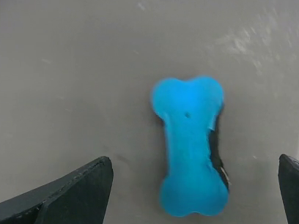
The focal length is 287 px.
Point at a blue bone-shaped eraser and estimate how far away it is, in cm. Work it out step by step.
Location: (190, 144)
Edge pixels: (185, 80), (195, 213)
Apparent size = sqrt((195 - 185)^2 + (213 - 80)^2) = 133 px
Actual size ≈ 7.0 cm
Distance from the camera = focal length * actual size / apparent size = 287 * 7.0 / 133 = 15.1 cm
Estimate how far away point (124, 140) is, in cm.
17.0
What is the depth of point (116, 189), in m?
0.172
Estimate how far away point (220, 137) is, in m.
0.168
